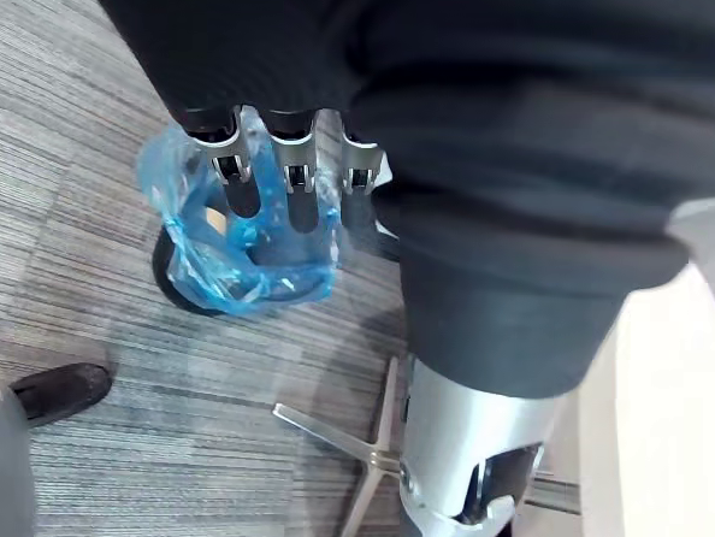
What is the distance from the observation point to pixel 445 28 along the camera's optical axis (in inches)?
1.87

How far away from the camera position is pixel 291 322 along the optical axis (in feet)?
2.272

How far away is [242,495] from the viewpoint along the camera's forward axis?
592mm

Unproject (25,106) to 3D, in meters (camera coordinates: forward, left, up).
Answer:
(0.540, 0.476, 0.233)

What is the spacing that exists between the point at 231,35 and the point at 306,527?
0.751 meters

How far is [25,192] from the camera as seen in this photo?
1.713 feet

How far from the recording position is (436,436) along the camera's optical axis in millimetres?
74

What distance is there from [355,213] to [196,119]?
8.7 cm

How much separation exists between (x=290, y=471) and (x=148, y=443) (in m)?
0.233

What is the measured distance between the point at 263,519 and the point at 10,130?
0.695 metres

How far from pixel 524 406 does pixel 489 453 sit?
0.013m

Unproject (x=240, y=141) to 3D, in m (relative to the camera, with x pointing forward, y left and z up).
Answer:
(0.140, 0.044, 0.048)

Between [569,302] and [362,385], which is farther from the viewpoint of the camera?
[362,385]

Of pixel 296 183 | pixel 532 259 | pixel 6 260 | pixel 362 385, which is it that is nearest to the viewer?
pixel 532 259

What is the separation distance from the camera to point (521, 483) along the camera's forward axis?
0.077 meters

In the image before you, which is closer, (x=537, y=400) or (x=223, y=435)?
(x=537, y=400)

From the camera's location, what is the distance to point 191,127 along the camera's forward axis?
0.112m

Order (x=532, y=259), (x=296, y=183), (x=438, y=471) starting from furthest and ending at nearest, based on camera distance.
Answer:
(x=296, y=183) > (x=438, y=471) > (x=532, y=259)

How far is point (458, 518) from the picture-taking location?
3.14 inches

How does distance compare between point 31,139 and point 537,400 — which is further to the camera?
point 31,139

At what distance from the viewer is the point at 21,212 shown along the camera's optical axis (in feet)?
1.691

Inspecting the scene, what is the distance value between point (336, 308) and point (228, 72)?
26.99 inches

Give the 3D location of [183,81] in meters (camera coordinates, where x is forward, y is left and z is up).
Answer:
(0.078, 0.036, 0.039)
